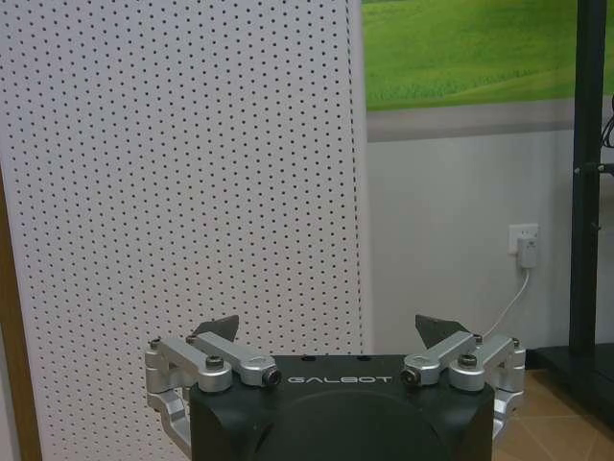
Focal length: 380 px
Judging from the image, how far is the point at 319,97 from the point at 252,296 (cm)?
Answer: about 30.9 centimeters
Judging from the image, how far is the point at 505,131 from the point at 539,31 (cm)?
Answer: about 27.4 centimeters
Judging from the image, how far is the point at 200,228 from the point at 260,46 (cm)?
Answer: about 27.5 centimeters
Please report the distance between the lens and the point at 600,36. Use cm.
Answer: about 87.9 centimeters
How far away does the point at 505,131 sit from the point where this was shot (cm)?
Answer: about 104.3 centimeters
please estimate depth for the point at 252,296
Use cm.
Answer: about 57.4 centimeters
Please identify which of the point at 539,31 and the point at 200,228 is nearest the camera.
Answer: the point at 200,228
